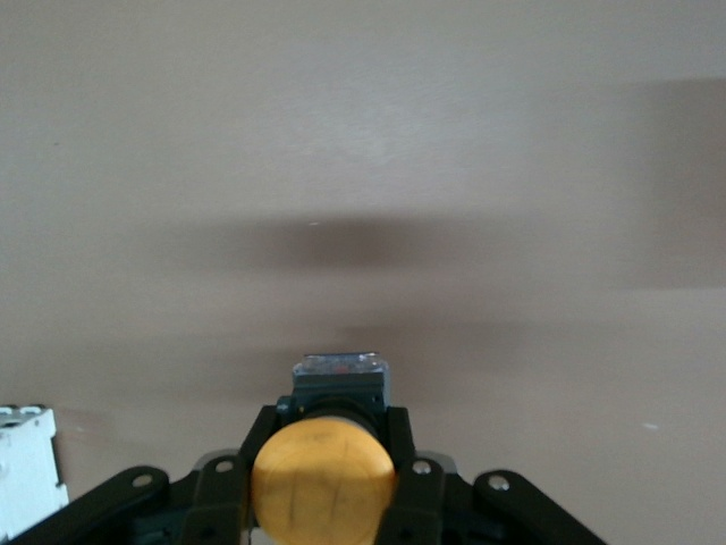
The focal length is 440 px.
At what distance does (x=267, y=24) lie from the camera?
0.226 m

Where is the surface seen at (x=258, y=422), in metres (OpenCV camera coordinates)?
(-0.035, 0.049, 0.143)

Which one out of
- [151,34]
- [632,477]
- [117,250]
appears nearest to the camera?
[151,34]

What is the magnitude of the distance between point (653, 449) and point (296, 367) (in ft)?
0.782

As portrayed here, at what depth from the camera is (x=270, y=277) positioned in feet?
0.823

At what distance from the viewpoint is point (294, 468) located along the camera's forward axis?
112 millimetres

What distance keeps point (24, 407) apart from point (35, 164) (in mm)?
145

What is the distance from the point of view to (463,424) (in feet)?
0.876

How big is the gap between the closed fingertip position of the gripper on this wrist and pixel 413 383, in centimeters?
10.6

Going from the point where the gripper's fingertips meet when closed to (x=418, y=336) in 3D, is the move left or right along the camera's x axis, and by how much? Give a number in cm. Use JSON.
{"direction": "right", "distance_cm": 4.1}

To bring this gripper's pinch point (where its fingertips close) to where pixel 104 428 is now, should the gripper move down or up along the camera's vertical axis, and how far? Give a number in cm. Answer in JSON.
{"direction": "down", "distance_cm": 3.6}

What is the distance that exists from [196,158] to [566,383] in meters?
0.250

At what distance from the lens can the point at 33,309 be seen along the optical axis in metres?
0.255

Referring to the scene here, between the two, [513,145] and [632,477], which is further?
[632,477]

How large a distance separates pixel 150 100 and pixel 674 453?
1.218 feet

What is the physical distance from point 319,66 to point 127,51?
101 millimetres

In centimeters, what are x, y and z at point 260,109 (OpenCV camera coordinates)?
(-5.6, -8.8, 23.4)

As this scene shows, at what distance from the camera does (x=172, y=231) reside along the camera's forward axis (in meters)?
0.246

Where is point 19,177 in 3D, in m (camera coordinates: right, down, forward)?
(-0.192, -0.054, 0.241)

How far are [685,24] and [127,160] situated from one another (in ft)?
0.996

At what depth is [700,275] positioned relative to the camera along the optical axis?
0.249 m

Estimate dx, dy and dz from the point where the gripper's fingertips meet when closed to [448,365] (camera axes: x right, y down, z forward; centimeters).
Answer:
(6.0, -0.6, 9.6)

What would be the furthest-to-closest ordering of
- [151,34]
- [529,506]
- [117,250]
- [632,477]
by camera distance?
[632,477], [117,250], [151,34], [529,506]

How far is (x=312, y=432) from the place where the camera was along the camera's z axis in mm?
116

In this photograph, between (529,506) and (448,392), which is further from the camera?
(448,392)

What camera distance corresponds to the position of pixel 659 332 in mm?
256
